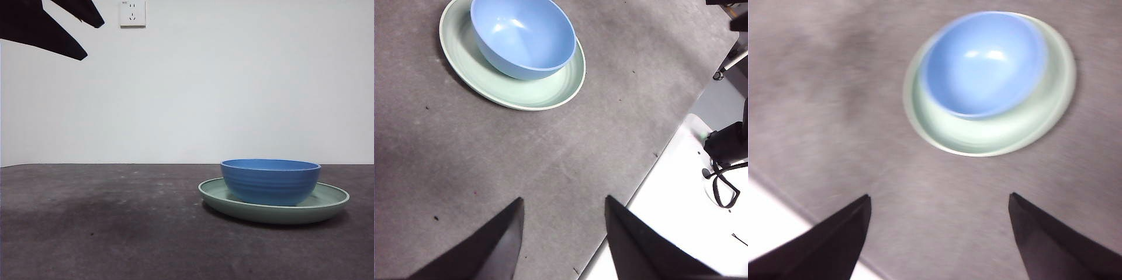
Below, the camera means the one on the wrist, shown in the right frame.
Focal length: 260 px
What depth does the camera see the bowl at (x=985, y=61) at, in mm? approximately 364 mm
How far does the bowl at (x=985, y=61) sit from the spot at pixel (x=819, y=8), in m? approximately 0.345 m
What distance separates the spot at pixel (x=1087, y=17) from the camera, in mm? approximately 343 mm
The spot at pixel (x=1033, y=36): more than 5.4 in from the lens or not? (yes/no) yes
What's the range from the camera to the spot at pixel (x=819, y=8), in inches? approximately 19.6 in
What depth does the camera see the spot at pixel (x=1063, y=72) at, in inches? approximately 12.1 in
